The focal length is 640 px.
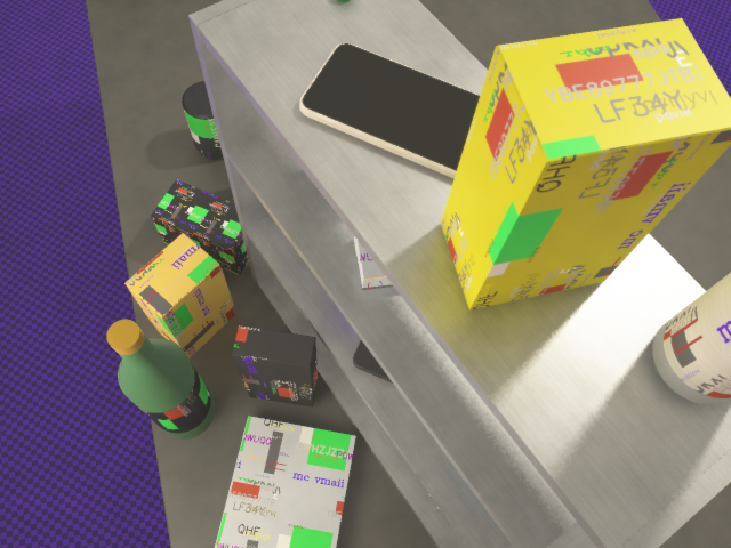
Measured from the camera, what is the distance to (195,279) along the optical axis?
2.559ft

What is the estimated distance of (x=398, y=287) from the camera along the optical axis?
42.3cm

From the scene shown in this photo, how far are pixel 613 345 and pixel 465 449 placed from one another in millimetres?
179

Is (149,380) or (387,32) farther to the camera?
(149,380)

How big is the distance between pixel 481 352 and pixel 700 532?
639 mm

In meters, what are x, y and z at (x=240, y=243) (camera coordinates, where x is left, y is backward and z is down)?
(0.177, -0.908, -0.043)

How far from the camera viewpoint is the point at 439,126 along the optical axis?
0.464 meters

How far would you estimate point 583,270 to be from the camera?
395mm

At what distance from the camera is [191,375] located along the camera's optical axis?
2.361ft

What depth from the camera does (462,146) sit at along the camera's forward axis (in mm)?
457

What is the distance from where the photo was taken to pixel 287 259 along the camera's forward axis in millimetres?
782

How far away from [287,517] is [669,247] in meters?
0.713

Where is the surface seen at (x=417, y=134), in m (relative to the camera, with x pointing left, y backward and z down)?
(-0.037, -0.460, -0.100)

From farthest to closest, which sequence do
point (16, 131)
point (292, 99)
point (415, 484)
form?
point (16, 131), point (415, 484), point (292, 99)

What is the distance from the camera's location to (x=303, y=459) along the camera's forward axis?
0.828m

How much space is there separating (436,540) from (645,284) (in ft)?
1.672

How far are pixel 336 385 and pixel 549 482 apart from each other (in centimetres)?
53.1

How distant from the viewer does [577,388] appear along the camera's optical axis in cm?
39.3

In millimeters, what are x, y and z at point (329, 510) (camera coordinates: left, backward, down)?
(45, -803, 296)

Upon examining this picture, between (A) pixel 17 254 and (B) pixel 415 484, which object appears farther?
(A) pixel 17 254

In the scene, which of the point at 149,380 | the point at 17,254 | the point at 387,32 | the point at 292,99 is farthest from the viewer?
the point at 17,254

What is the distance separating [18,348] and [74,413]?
220 mm
